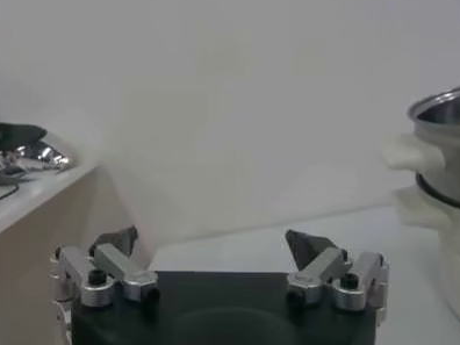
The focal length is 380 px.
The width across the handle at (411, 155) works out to 4.9 centimetres.
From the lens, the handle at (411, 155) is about 33.8 centimetres away.
